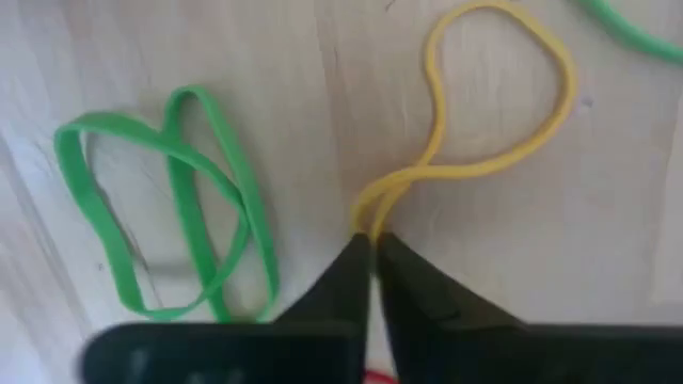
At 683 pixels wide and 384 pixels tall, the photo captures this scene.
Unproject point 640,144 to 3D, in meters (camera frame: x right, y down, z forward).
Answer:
(0.073, -0.011, 0.084)

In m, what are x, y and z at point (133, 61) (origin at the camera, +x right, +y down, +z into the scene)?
(-0.047, -0.029, 0.078)

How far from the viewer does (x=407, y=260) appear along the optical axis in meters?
0.084

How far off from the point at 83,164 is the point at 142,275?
0.035m

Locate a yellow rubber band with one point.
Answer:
(502, 160)

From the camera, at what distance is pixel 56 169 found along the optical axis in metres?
0.088

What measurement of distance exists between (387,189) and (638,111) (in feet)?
0.202

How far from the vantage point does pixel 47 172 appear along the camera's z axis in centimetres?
8.8

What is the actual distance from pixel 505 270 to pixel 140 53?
108mm

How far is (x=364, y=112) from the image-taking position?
0.082m

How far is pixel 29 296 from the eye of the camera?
103 mm

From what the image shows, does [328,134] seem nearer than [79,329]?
Yes

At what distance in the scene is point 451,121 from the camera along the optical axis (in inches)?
3.24

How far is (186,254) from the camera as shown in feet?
0.323

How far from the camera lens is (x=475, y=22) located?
0.244 feet

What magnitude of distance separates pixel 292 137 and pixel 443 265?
55mm

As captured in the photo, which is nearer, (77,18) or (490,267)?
(77,18)
